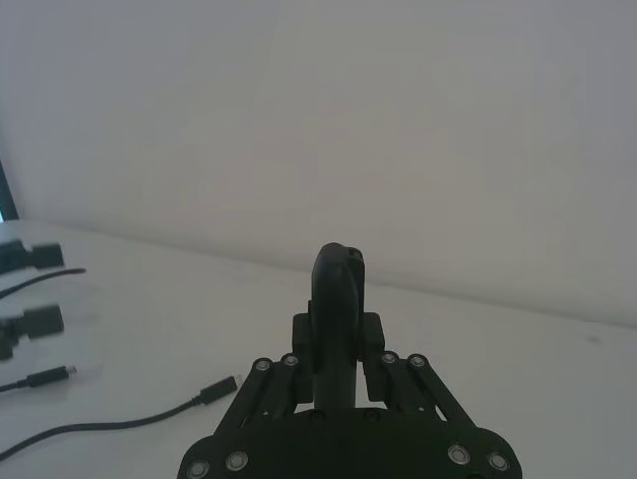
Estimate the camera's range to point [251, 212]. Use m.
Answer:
0.556
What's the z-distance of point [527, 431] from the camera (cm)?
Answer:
30.6
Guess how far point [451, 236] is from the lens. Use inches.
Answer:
18.8
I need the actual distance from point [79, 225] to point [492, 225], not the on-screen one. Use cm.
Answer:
64.9
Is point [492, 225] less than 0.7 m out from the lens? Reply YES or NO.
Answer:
YES
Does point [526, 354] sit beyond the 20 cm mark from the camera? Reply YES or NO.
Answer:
YES
